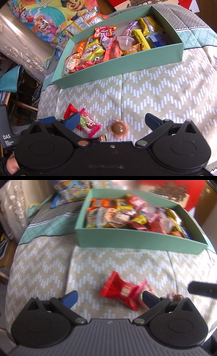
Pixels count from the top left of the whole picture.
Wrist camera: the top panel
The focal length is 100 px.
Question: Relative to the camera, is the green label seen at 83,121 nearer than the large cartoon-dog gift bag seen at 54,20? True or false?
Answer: True.

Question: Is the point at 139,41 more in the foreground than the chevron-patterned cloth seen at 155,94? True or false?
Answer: False.

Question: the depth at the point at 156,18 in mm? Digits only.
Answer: 262

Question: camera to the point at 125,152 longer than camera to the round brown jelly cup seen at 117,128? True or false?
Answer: False.

